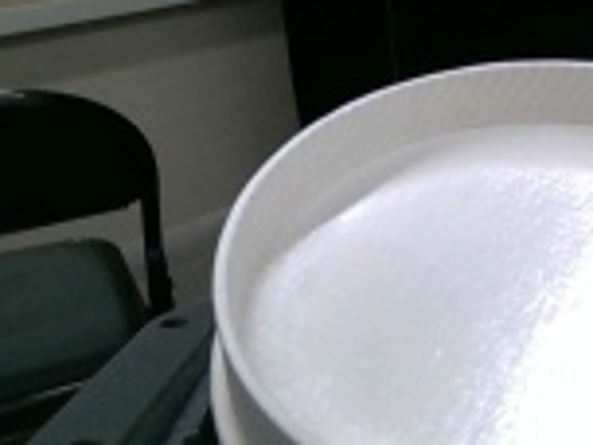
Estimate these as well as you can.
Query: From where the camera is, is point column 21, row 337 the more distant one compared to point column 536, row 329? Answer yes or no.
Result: Yes
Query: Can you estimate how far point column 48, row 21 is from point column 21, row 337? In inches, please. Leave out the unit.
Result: 24.4
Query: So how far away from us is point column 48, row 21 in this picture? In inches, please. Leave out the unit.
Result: 60.1
